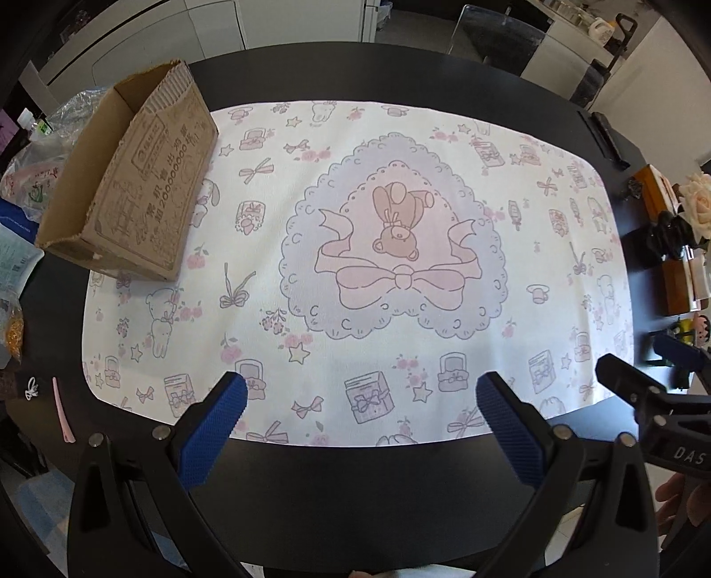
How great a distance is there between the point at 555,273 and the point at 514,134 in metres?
0.22

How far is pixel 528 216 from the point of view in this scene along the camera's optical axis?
281 millimetres

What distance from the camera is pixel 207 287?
0.776 feet

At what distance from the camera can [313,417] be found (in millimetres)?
222

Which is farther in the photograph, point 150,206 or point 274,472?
point 274,472

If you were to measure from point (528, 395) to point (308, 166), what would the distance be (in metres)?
0.34

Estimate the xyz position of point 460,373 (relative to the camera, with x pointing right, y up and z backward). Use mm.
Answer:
(93, -75, -239)

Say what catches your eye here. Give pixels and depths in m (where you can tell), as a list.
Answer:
- pink clip (60, 411)
- open cardboard box (128, 187)
- white patterned mat (355, 267): 0.251 m

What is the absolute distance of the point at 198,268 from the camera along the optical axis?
0.24m

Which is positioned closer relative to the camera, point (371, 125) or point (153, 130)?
point (153, 130)

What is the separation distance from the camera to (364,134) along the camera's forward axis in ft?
0.93

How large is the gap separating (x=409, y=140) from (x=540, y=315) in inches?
9.96

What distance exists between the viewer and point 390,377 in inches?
9.21

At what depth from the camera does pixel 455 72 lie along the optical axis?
1.094 ft

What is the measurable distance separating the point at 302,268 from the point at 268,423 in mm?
147

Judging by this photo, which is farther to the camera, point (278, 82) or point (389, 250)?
point (278, 82)

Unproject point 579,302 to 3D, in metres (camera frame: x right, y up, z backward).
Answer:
(0.276, -0.011, -0.265)

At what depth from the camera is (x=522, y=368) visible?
0.801 ft
